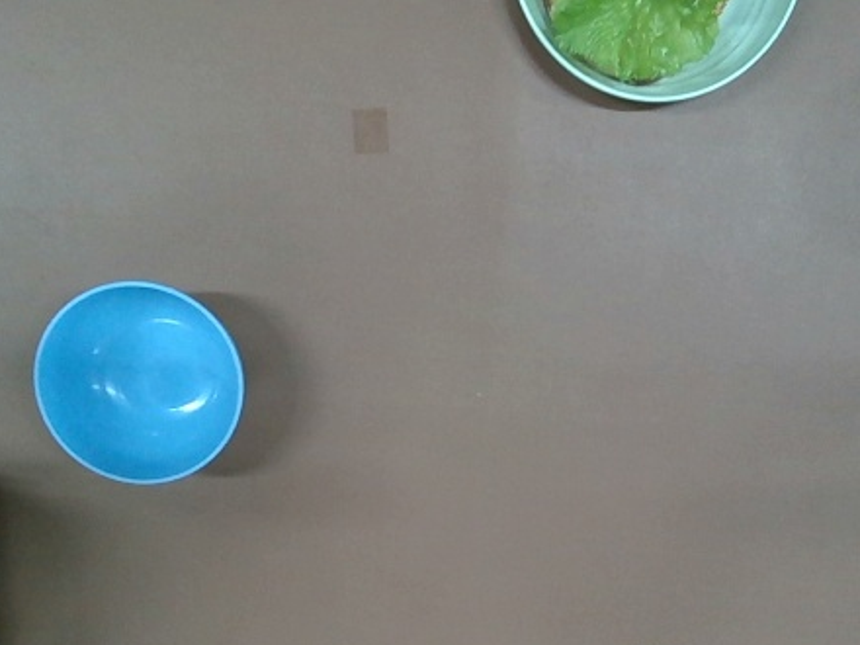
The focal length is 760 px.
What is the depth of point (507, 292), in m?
0.545
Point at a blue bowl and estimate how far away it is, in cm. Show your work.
Position in the image: (137, 368)
Edges: (63, 307), (212, 457)
Size in the image = sqrt((212 - 63)^2 + (457 - 307)^2) = 211 px
True size ≈ 13.4 cm
Depth = focal length * true size / size in the image = 760 * 13.4 / 211 = 48.3 cm
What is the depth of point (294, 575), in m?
0.574
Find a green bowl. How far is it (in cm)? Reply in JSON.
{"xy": [759, 10], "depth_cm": 50.9}
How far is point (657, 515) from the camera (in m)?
0.578
